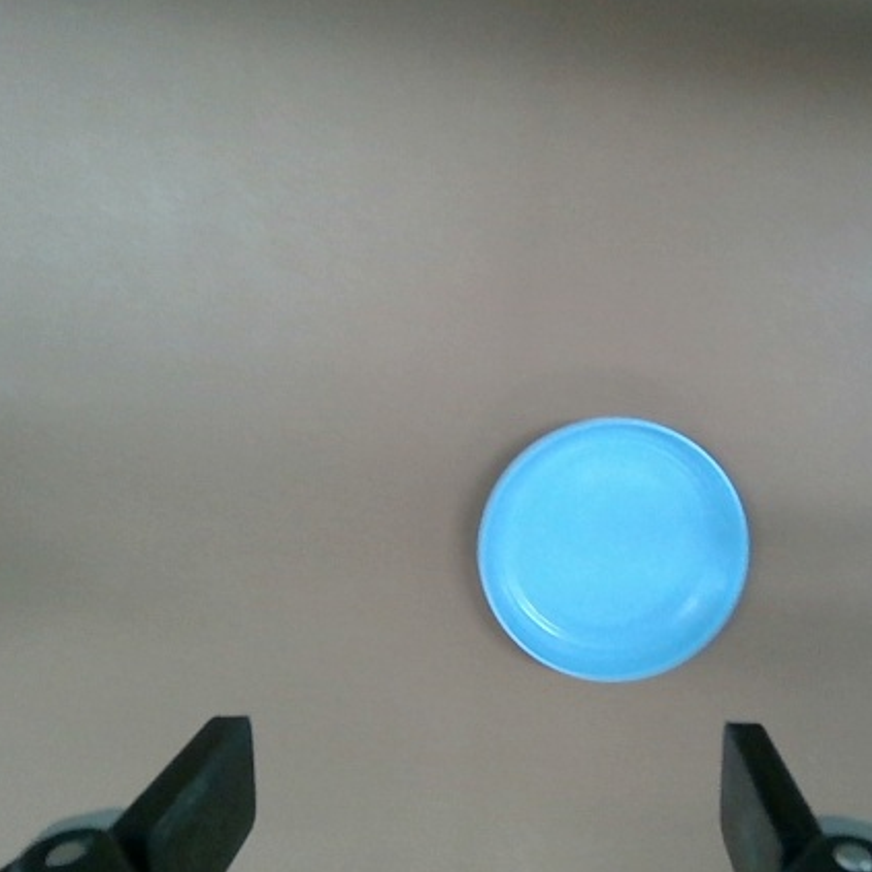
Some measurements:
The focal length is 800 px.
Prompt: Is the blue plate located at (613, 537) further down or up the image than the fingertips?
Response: Up.

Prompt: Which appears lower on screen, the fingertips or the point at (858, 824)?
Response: The point at (858, 824).

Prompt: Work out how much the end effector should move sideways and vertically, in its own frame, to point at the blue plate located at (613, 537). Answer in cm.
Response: Right 6.4 cm and down 5.8 cm.

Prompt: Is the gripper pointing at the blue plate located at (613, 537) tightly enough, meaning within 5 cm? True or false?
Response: False.

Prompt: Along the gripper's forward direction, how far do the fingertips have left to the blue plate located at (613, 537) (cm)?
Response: Approx. 42.9 cm.

